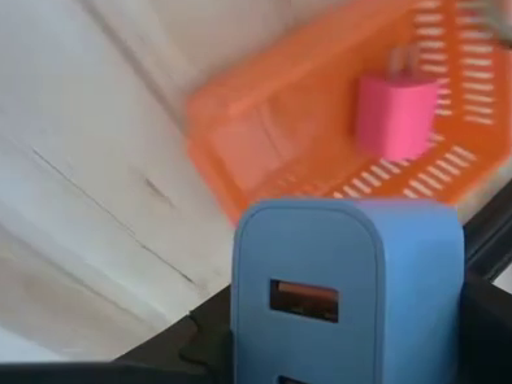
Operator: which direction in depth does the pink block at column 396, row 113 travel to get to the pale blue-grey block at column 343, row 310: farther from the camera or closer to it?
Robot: Closer.
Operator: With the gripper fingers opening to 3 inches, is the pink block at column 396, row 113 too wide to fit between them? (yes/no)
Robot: No.
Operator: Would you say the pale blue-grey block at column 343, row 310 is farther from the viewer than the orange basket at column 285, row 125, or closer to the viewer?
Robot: Closer.
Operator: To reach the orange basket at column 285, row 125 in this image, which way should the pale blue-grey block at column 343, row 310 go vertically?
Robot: Up.
